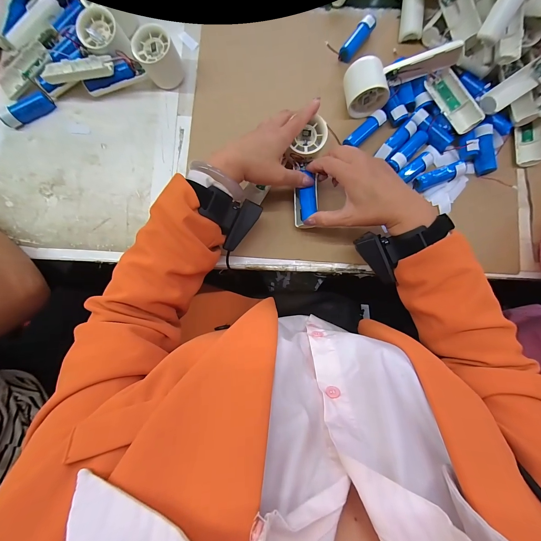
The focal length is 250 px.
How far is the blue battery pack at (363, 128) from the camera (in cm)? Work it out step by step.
Endpoints: (348, 145), (384, 111)
True size: about 7.6 cm
Size in the image = sqrt((384 - 348)^2 + (145 - 111)^2) = 50 px
Depth = focal length * true size / size in the image = 250 * 7.6 / 50 = 38.0 cm
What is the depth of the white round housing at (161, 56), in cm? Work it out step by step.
Endpoints: (138, 28), (180, 85)
True size: about 10.6 cm
Size in the image = sqrt((180 - 138)^2 + (85 - 28)^2) = 71 px
Depth = focal length * true size / size in the image = 250 * 10.6 / 71 = 37.3 cm
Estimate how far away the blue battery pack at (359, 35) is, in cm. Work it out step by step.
Endpoints: (374, 16), (341, 61)
True size: about 8.8 cm
Size in the image = sqrt((374 - 341)^2 + (61 - 16)^2) = 56 px
Depth = focal length * true size / size in the image = 250 * 8.8 / 56 = 39.3 cm
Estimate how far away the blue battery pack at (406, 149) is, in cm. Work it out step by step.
Endpoints: (426, 132), (392, 167)
True size: about 7.4 cm
Size in the image = sqrt((426 - 392)^2 + (167 - 132)^2) = 49 px
Depth = focal length * true size / size in the image = 250 * 7.4 / 49 = 37.8 cm
